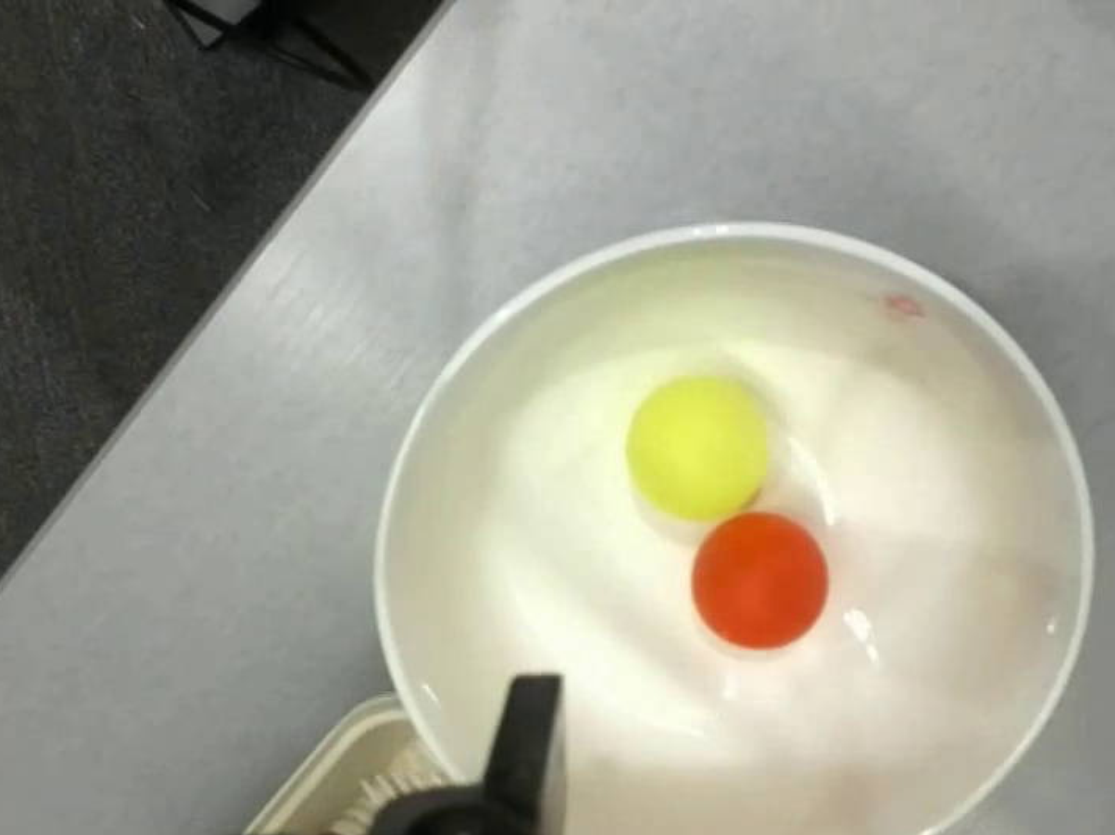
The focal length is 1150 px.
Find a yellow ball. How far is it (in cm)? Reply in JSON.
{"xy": [698, 447], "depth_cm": 30.5}
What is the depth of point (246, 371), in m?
0.343
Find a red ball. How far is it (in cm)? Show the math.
Location: (760, 582)
Endpoints: (760, 512), (760, 651)
Apparent size = 651 − 512 = 139 px
True size ≈ 3.9 cm
Depth = focal length × true size ÷ apparent size = 1150 × 3.9 ÷ 139 = 32.3 cm
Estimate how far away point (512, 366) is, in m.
0.289
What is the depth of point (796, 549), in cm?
31.8
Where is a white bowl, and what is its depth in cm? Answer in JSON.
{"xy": [940, 516], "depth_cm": 32.2}
